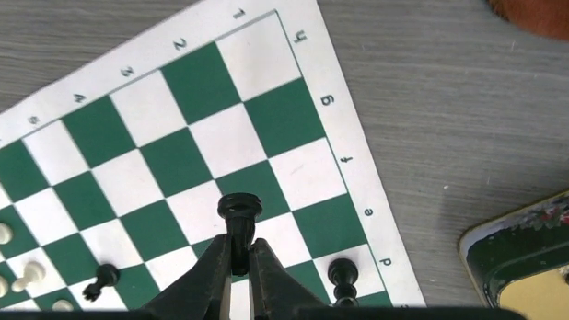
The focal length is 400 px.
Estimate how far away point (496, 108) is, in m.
0.211
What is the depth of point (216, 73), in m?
0.228
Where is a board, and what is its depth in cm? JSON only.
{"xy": [206, 113], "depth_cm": 23.8}
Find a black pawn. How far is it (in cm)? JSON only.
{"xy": [106, 271], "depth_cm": 28.6}
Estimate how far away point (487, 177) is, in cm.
22.6
